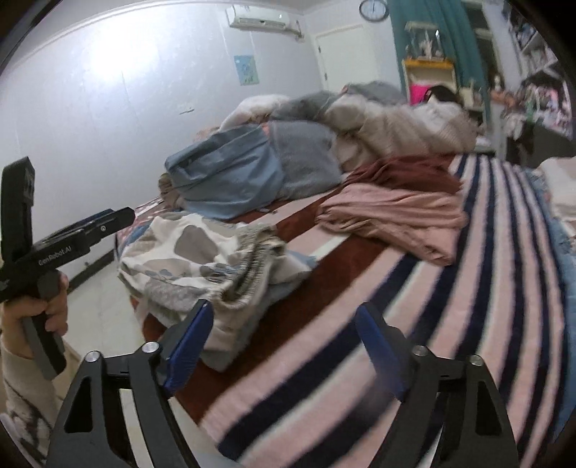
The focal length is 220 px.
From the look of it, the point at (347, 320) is 9.9 inches from the camera.
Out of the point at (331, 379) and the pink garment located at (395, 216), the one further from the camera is the pink garment located at (395, 216).
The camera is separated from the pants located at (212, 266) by 10.4 inches.
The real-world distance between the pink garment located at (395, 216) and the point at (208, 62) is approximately 99.3 inches.
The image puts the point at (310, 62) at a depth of 98.9 inches.
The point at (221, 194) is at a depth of 20.7 inches.
